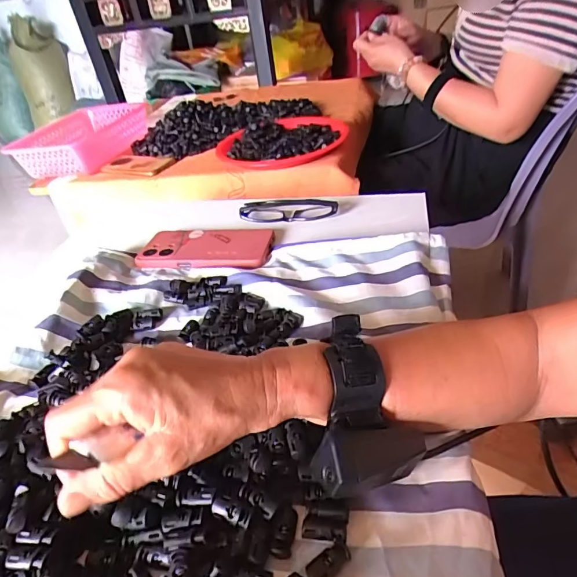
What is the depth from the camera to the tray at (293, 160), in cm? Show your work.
Opposite edges: (219, 159), (349, 127)
Actual size across the line of sight: about 26.9 cm
Size in pixels = sqrt((349 - 219)^2 + (159 - 127)^2) = 134 px
Focal length: about 430 px
Depth = focal length * actual size / size in pixels = 430 * 26.9 / 134 = 86.3 cm
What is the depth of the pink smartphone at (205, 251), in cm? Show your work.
Opposite edges: (140, 251), (272, 250)
Actual size across the line of sight: about 16.8 cm
Size in pixels = sqrt((272 - 140)^2 + (251 - 250)^2) = 132 px
Depth = focal length * actual size / size in pixels = 430 * 16.8 / 132 = 54.7 cm
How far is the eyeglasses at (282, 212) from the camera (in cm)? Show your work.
Opposite edges: (238, 213), (338, 208)
Actual size across the line of sight: about 13.7 cm
Size in pixels = sqrt((338 - 238)^2 + (213 - 208)^2) = 100 px
Depth = focal length * actual size / size in pixels = 430 * 13.7 / 100 = 58.9 cm
